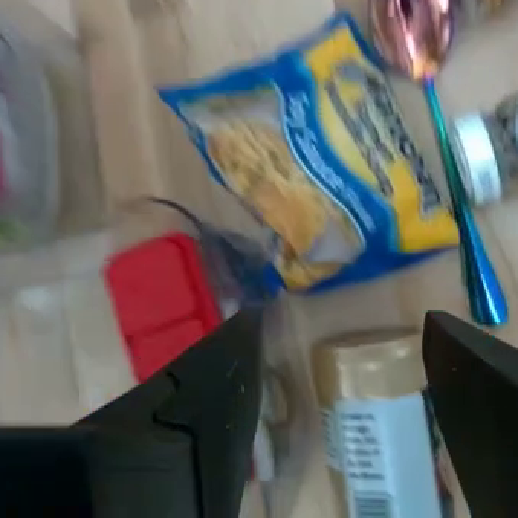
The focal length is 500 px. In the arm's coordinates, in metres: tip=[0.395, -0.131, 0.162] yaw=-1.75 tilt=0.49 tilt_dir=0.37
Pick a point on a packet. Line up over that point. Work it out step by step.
Packet: at (315, 150)
Where the gripper would land: (402, 295)
Error right in the image ≈ -0.036 m
Error up in the image ≈ 0.070 m
Image right, in the arm's axes = (cos(yaw), sin(yaw)) = (cos(-1.75), sin(-1.75)) = (-0.178, -0.984)
Image up, in the arm's axes = (-sin(yaw), cos(yaw)) = (0.984, -0.178)
Move = error right · image right + error up · image up = -0.036 · (-0.178, -0.984) + 0.070 · (0.984, -0.178) = (0.075, 0.023) m
Goal = tip + move = (0.395, -0.131) + (0.075, 0.023) = (0.470, -0.108) m
Distance to move = √(0.075² + 0.023²) = 0.078 m
Lined up before moving (within 0.02 m)? 0.078 ≥ 0.02, so no
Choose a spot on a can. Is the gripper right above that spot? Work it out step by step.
Can: at (369, 411)
Where the gripper would land: (402, 295)
Error right in the image ≈ -0.010 m
Error up in the image ≈ -0.050 m
Image right, in the arm's axes = (cos(yaw), sin(yaw)) = (cos(-1.75), sin(-1.75)) = (-0.178, -0.984)
Image up, in the arm's axes = (-sin(yaw), cos(yaw)) = (0.984, -0.178)
Move = error right · image right + error up · image up = -0.010 · (-0.178, -0.984) + (-0.050) · (0.984, -0.178) = (-0.047, 0.019) m
Goal = tip + move = (0.395, -0.131) + (-0.047, 0.019) = (0.348, -0.112) m
Distance to move = √((-0.047)² + 0.019²) = 0.051 m
Lined up (within 0.02 m)? 0.051 ≥ 0.02, so no
